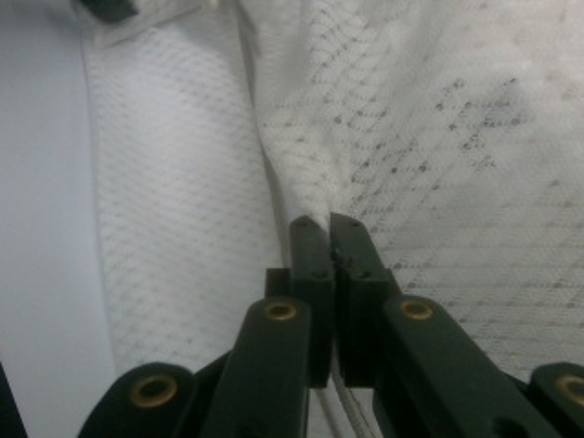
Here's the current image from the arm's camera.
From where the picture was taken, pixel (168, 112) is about 202 mm away.
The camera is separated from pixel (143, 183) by 191 mm.
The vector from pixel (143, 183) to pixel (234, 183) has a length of 45 mm.
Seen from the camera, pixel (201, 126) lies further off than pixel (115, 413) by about 148 mm.
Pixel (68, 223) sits 184 mm from the camera.
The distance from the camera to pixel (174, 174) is 193 mm.
